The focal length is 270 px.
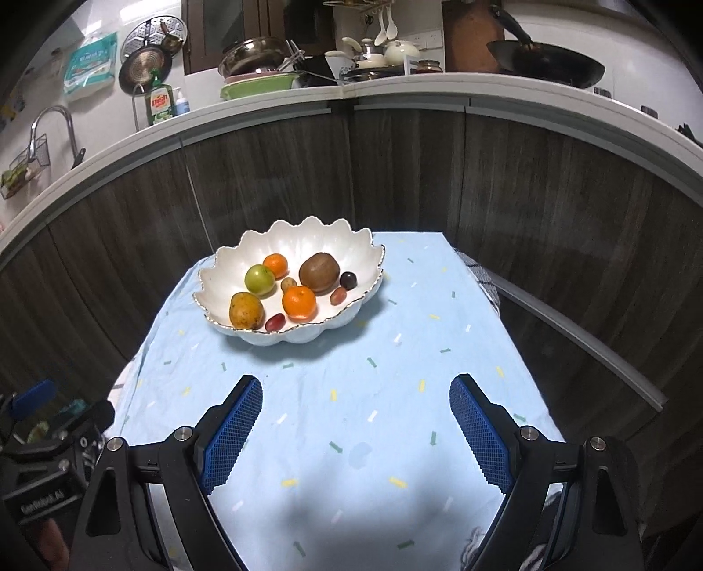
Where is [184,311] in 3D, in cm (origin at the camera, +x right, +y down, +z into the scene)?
(-29.6, 1.7, 40.1)

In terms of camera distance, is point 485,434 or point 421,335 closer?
point 485,434

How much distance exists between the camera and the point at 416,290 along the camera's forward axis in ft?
1.322

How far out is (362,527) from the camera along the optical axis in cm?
16.9

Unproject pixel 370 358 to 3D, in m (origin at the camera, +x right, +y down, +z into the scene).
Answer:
(0.018, 0.068, 0.316)

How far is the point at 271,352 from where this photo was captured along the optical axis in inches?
13.13

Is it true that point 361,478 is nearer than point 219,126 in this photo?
Yes

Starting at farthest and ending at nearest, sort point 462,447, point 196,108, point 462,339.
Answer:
point 196,108
point 462,339
point 462,447

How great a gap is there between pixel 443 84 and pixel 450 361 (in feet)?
1.528

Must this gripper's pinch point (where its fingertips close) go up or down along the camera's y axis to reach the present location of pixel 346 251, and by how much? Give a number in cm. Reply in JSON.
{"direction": "up", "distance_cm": 12.1}

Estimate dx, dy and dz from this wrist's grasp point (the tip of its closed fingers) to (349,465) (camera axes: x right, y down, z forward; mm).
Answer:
(-6, 115, 88)

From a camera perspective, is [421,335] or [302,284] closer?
[421,335]

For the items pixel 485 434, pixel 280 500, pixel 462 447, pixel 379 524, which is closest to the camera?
pixel 485 434

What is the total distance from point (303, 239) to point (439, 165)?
315mm

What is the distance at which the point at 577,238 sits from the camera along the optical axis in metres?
0.315

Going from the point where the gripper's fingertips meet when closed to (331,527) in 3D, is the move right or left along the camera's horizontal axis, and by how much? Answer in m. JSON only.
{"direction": "left", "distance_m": 0.022}

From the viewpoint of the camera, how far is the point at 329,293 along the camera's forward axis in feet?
1.329

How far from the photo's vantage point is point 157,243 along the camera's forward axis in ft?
1.674

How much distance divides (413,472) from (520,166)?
460 millimetres

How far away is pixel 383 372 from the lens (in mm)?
300

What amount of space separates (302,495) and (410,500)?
9.6cm

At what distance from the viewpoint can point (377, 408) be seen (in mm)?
264

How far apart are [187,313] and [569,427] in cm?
83.1

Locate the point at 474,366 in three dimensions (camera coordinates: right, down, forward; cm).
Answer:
(13.8, 7.5, 28.8)

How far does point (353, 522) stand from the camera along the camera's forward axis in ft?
0.567

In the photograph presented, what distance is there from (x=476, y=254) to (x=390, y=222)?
27.1 centimetres

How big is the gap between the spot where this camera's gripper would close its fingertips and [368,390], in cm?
16.5
